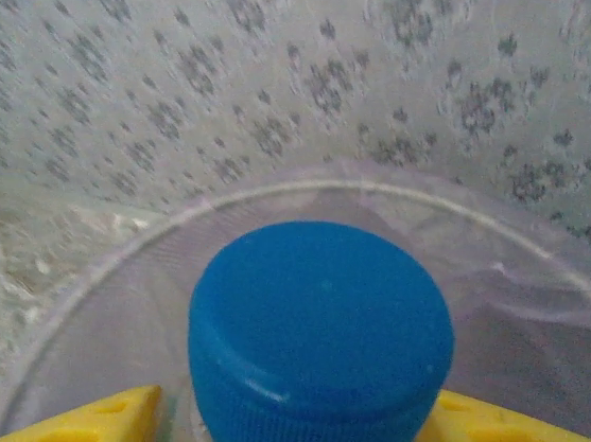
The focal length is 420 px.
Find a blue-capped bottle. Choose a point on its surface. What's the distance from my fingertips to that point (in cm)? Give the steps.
Where the fingertips would meet: pixel (285, 408), depth ~ 9.3 cm
Blue-capped bottle: pixel (319, 343), depth ~ 5.2 cm
Ahead = object depth - fingertip depth = 5.2 - 9.3 = -4.1 cm
Right of the fingertips ~ 0.4 cm
Down from the fingertips ~ -2.4 cm
Distance = sqrt(ahead**2 + right**2 + down**2) = sqrt((-4.1)**2 + 0.4**2 + (-2.4)**2) = 4.8 cm
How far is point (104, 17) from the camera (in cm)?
34.0
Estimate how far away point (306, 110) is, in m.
0.35
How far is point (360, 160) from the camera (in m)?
0.38
